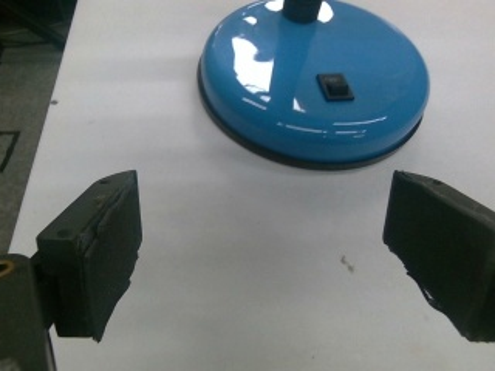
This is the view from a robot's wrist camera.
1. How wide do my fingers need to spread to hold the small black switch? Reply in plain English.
The true width of the small black switch is 14 mm.
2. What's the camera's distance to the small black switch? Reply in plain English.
The z-distance from the camera to the small black switch is 177 mm.
